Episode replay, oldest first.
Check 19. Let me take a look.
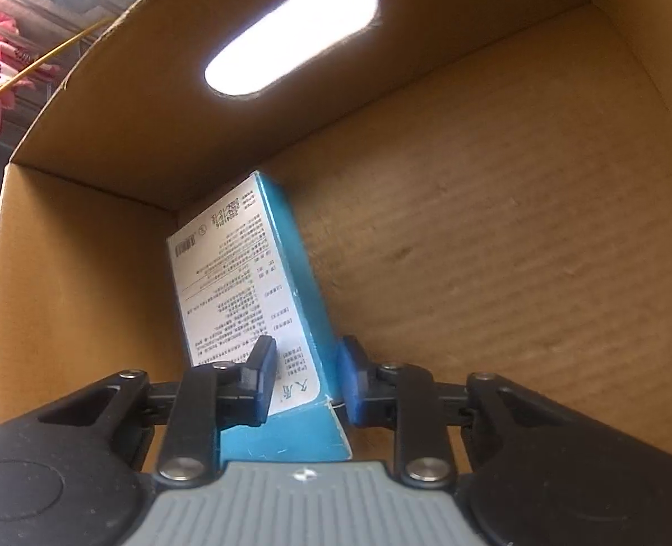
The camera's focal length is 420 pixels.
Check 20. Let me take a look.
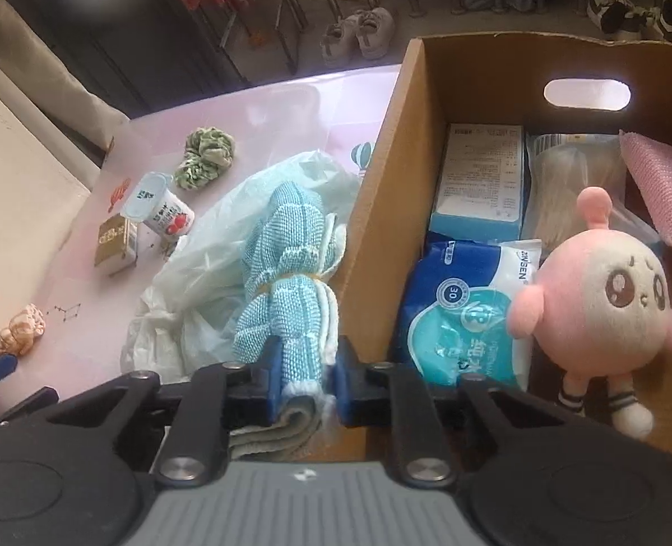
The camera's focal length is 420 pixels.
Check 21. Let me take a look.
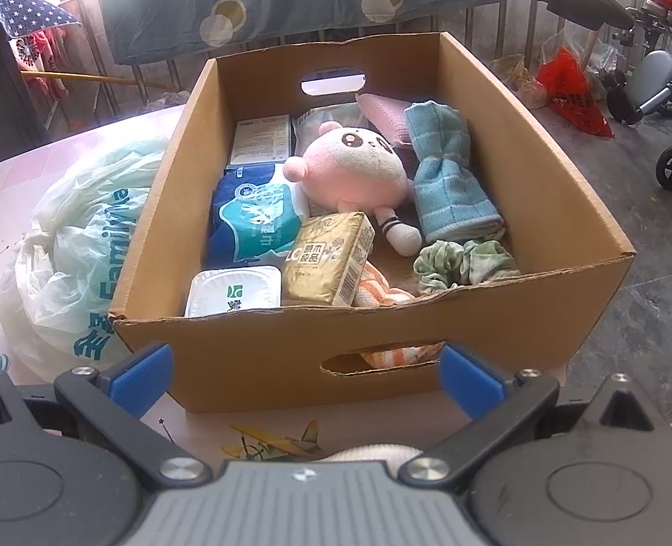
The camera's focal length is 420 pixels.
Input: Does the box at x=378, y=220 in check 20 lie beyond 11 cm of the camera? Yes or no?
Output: Yes
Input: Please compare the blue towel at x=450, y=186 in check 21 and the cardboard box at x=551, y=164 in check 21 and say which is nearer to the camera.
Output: The cardboard box
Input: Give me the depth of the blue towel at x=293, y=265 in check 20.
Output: About 17.5 cm
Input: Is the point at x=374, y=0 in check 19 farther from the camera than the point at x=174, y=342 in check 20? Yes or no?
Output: No
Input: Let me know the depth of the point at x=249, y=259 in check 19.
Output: About 14.9 cm
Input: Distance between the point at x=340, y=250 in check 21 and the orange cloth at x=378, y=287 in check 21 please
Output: About 3.9 cm
